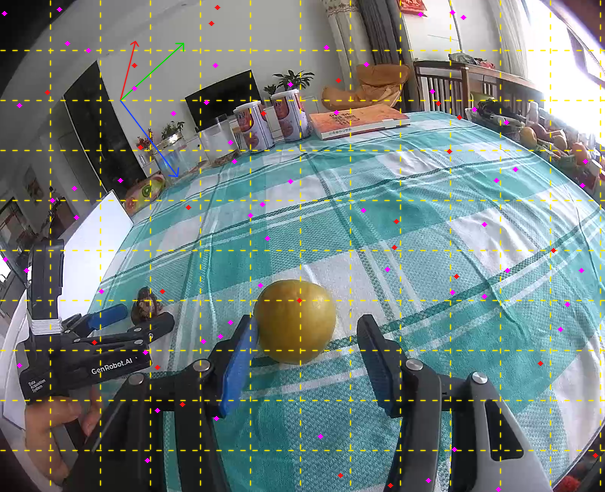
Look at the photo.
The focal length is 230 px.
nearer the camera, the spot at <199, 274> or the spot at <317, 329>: spot at <317, 329>
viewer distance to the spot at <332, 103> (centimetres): 158.8
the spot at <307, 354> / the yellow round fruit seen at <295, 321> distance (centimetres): 2.1
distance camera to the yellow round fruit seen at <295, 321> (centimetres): 10.0
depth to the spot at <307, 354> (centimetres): 10.7
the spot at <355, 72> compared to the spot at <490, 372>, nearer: spot at <490, 372>
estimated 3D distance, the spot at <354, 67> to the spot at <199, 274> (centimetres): 273.4
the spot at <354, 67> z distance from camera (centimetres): 184.6
